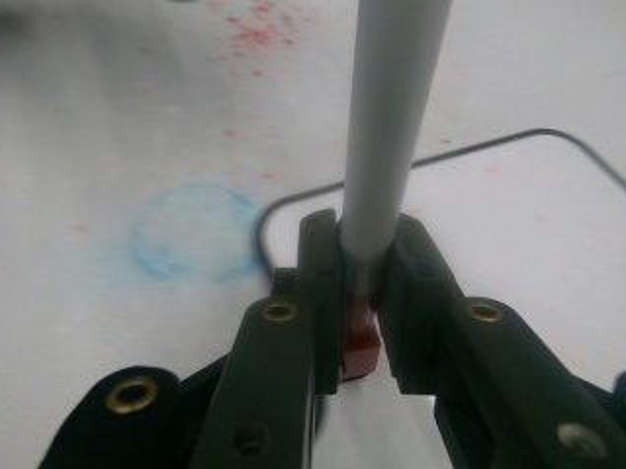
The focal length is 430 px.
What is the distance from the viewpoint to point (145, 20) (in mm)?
229

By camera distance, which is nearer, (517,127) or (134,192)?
(134,192)

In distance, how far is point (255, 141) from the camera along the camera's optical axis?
183 millimetres

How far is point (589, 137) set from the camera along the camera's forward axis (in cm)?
20.3

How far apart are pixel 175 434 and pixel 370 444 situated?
7.2cm

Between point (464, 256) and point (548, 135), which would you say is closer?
point (464, 256)

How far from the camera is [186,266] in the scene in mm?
145

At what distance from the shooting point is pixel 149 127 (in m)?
0.183

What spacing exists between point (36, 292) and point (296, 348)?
11.3cm

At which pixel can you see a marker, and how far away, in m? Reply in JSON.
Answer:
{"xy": [392, 118], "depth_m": 0.064}

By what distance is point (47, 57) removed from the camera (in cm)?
20.4

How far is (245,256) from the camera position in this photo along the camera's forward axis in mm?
149

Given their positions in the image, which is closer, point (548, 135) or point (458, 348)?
point (458, 348)

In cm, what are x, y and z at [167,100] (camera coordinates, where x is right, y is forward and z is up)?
(-6.6, 19.4, 6.1)

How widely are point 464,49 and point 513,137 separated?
0.076 meters

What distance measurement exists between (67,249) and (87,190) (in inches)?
1.04

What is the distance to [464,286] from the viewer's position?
14.4 centimetres

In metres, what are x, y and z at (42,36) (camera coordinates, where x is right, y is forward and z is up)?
(-0.135, 0.214, 0.099)
